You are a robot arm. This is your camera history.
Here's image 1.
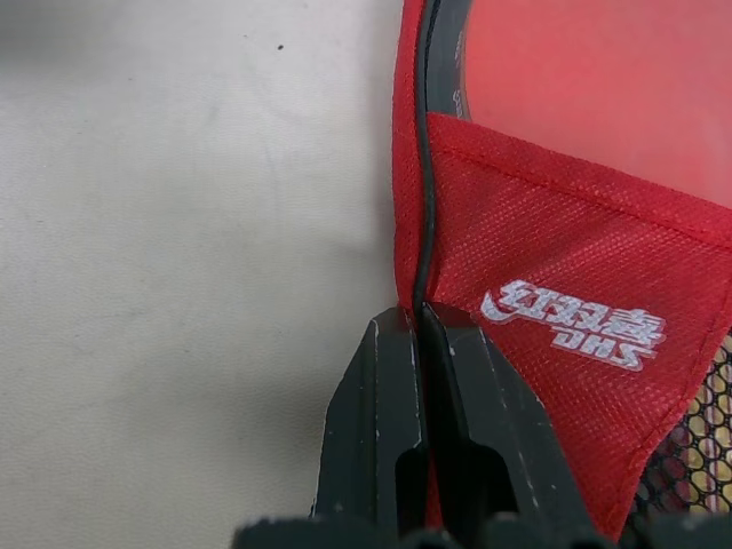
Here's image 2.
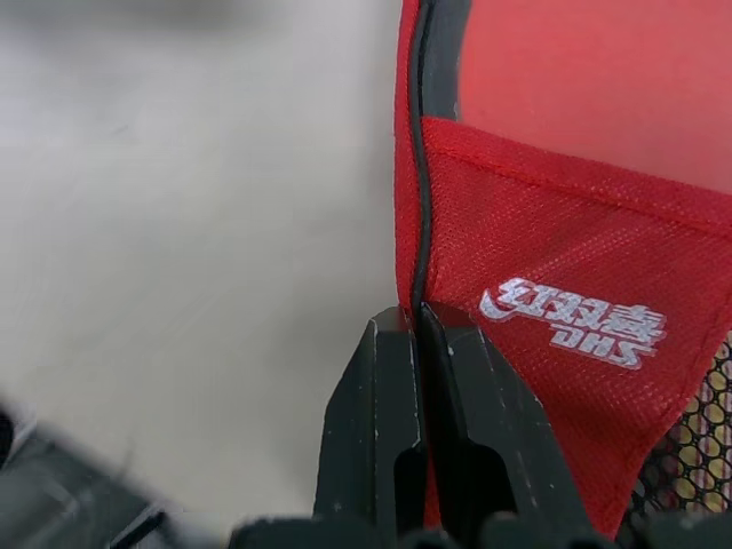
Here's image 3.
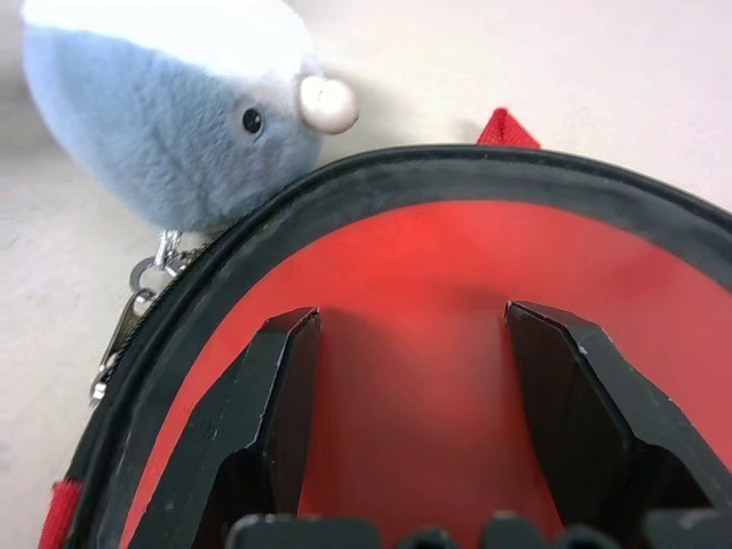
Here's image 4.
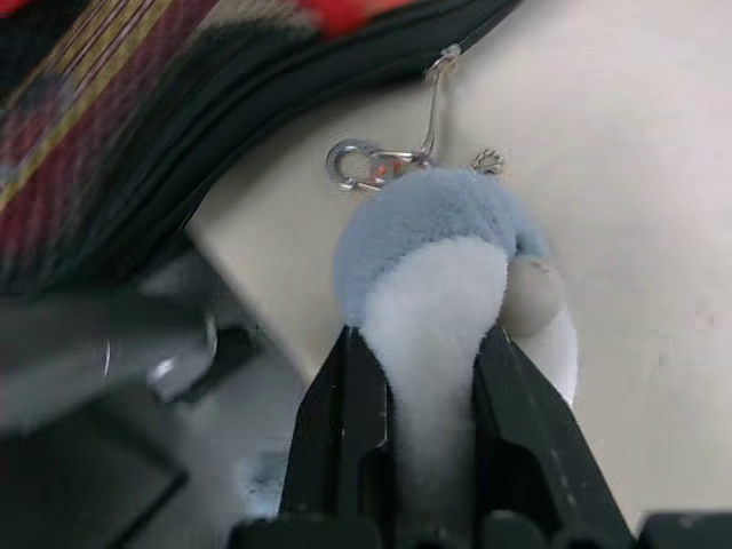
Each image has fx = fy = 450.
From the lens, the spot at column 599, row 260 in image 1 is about 98 mm away.
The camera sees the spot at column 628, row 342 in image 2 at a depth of 94 mm.
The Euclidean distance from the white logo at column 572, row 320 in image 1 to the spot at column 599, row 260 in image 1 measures 15 mm.
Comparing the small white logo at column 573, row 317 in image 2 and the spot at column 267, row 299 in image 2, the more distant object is the spot at column 267, row 299 in image 2.
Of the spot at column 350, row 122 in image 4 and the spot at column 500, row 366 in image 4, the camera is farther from the spot at column 350, row 122 in image 4.
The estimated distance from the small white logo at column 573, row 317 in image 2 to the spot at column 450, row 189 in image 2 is 39 mm.
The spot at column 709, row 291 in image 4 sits 132 mm from the camera.
